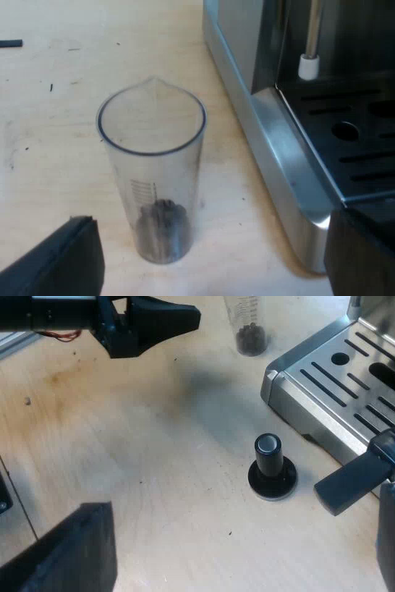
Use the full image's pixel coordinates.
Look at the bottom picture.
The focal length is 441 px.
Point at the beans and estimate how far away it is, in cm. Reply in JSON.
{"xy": [251, 339], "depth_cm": 54.3}
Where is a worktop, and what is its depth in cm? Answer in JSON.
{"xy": [145, 461], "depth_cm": 49.7}
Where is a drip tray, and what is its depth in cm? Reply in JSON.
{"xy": [347, 367], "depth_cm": 46.2}
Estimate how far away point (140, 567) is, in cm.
42.7
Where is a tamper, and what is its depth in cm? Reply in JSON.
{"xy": [271, 469], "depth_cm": 42.5}
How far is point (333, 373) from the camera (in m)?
0.46
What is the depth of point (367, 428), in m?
0.42
